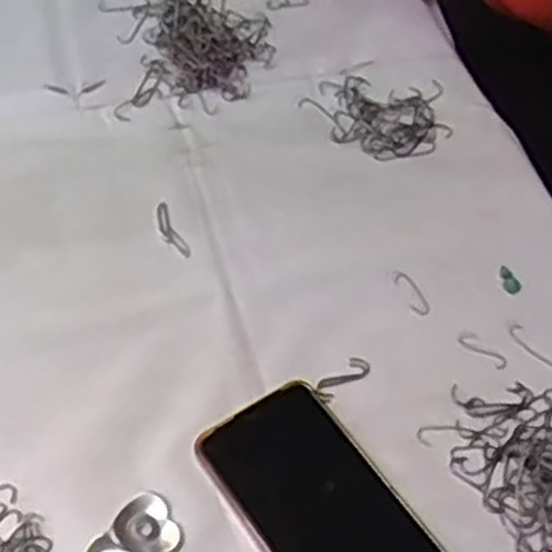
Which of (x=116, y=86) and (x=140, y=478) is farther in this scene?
(x=116, y=86)

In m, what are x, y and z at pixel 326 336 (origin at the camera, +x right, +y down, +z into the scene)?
(0.031, 0.037, 0.534)

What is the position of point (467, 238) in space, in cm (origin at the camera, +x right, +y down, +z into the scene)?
(12.7, -2.5, 58.3)

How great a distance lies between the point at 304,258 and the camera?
1.860 ft

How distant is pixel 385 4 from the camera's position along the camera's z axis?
720 millimetres

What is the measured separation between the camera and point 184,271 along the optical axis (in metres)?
0.557

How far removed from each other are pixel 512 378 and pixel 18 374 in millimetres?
293

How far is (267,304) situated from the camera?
1.790 ft

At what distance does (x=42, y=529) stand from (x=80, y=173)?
248mm

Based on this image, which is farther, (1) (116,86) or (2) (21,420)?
(1) (116,86)

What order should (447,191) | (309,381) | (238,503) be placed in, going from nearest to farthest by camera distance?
(238,503) → (309,381) → (447,191)

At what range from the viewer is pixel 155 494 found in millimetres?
463

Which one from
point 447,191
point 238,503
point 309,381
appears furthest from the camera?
point 447,191

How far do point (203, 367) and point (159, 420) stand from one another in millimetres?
43

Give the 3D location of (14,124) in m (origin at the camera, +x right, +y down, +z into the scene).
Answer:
(-0.185, -0.107, 0.614)

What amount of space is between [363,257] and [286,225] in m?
0.055

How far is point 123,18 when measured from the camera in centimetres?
68.6

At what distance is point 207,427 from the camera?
486 mm

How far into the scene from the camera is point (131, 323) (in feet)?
1.743

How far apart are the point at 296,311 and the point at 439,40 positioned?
284 mm

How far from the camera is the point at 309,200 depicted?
0.591 m

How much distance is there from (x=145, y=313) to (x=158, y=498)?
0.123m

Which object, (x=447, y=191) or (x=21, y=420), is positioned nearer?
(x=21, y=420)
